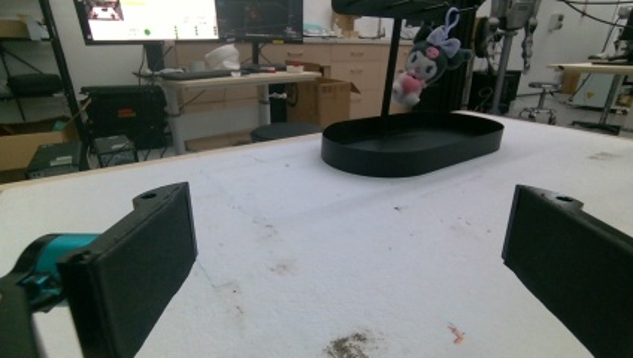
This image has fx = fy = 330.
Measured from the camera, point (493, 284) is 19.8 cm away.
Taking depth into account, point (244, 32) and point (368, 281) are 188.1 cm apart.
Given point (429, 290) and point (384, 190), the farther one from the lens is point (384, 190).
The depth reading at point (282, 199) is 30.9 cm.
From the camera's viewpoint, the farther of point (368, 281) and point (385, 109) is point (385, 109).
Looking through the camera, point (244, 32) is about 180.2 cm away.
